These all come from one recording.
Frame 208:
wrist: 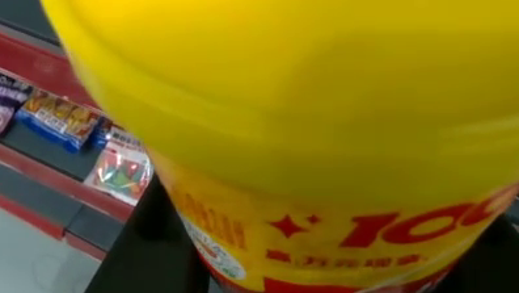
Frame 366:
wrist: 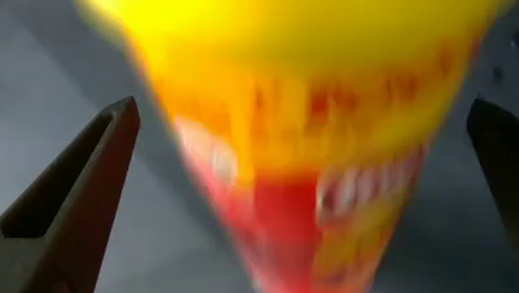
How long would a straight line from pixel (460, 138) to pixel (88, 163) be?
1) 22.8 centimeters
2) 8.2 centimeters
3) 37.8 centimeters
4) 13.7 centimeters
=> 1
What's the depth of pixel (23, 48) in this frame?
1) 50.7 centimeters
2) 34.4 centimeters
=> 2
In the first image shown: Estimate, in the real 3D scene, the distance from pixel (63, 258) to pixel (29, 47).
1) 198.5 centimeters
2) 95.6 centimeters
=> 2
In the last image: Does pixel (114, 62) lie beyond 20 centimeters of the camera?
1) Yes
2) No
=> 1
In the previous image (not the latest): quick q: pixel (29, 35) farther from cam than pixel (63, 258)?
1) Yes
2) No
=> 2
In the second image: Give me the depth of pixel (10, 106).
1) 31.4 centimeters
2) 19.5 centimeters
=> 1
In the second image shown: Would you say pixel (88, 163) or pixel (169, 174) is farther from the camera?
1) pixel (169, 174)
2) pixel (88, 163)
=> 1
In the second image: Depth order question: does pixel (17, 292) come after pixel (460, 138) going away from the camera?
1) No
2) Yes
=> 1
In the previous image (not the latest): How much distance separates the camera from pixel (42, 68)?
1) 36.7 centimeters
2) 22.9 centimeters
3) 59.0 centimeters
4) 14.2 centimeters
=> 1
